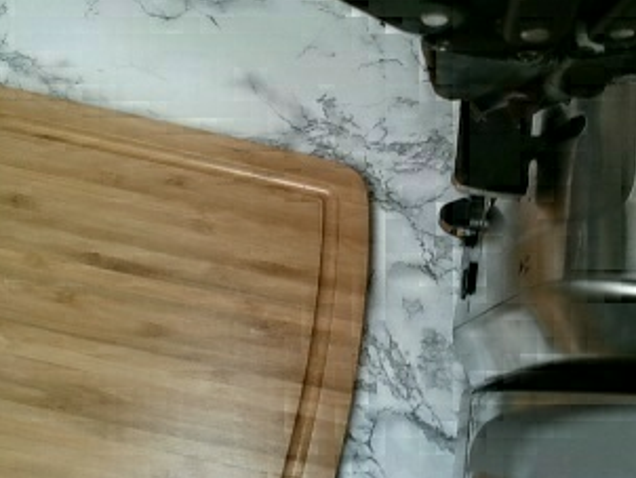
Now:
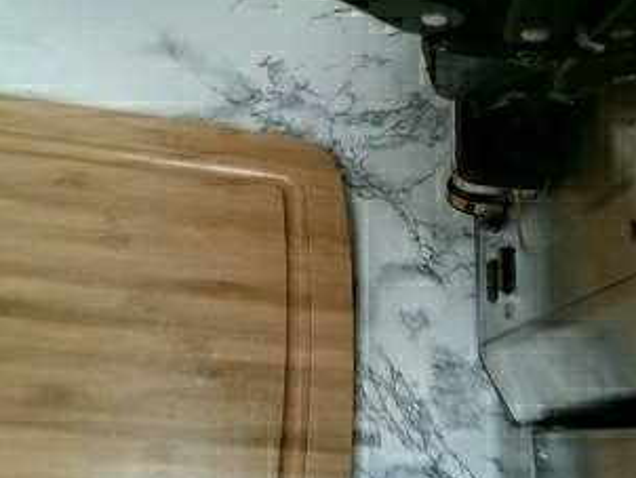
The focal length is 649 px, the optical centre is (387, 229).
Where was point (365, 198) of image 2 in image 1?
[386, 210]
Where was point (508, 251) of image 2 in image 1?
[474, 265]
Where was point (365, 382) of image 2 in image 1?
[370, 346]
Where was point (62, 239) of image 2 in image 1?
[167, 222]
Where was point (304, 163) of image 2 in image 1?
[341, 181]
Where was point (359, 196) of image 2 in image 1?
[381, 208]
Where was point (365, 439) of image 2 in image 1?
[365, 386]
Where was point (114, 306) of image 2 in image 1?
[199, 273]
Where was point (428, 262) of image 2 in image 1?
[428, 263]
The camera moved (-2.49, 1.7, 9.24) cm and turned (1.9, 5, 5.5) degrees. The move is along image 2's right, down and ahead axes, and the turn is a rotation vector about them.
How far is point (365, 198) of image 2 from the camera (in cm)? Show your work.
Same point in image 1: (386, 210)
Lens distortion: small
Corrected for the turn = (386, 210) rotated by (-1.9, -5, -5.5) degrees = (329, 234)
Disparity in x = 329 − 365 = -36 px
Pixels from centre = 329 − 387 = -58 px
Depth = (focal length × move right − pixels from centre × move ahead) ÷ disparity = (649 × (-2.49) − (-58) × 9.24) ÷ (-36) = (-1616.01 − (-535.92)) ÷ (-36) = -1080.09 ÷ (-36) = 30.0 cm
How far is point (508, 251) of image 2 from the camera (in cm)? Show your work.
Same point in image 1: (474, 265)
Lens distortion: small
Corrected for the turn = (474, 265) rotated by (-1.9, -5, -5.5) degrees = (421, 280)
Disparity in x = 421 − 508 = -87 px
Pixels from centre = 421 − 387 = 34 px
Depth = (focal length × move right − pixels from centre × move ahead) ÷ disparity = (649 × (-2.49) − 34 × 9.24) ÷ (-87) = (-1616.01 − 314.16) ÷ (-87) = -1930.17 ÷ (-87) = 22.2 cm
